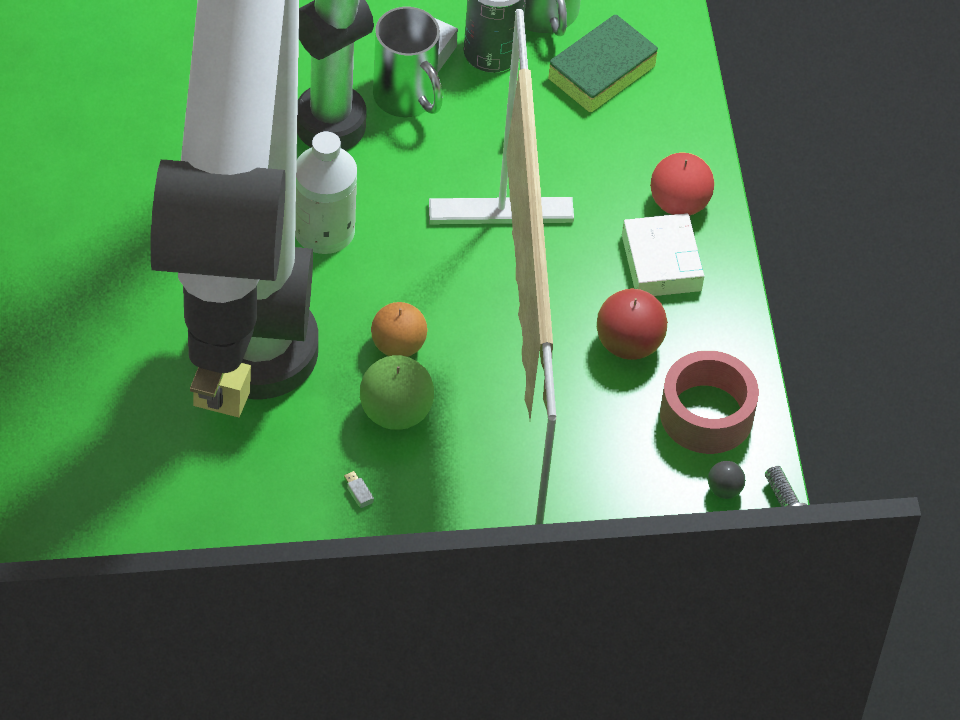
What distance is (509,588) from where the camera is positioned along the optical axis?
3128mm

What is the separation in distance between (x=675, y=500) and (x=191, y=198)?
840 mm

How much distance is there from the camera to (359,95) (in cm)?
380.1

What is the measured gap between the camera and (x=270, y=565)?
3046 mm

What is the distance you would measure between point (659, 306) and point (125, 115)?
65.9cm

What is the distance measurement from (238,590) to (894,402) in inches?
60.29

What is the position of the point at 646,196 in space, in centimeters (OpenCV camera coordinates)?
(18.6, -18.3, 378.1)

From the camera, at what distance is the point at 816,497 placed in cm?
430.4

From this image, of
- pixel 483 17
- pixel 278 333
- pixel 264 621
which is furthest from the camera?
pixel 483 17

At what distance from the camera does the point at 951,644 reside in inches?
164.88

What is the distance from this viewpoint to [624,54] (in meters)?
3.86

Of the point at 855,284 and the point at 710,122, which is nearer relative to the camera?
the point at 710,122

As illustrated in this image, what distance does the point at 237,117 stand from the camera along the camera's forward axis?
9.603 ft

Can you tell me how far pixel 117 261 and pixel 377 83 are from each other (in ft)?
1.20

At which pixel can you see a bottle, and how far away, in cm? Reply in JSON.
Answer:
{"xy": [325, 196], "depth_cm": 362.8}

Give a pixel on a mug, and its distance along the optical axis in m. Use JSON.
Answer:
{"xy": [407, 63], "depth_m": 3.752}

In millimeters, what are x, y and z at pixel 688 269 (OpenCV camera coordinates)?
(228, -99, 3689)

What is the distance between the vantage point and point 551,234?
12.280ft

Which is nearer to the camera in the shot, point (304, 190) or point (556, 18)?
point (304, 190)
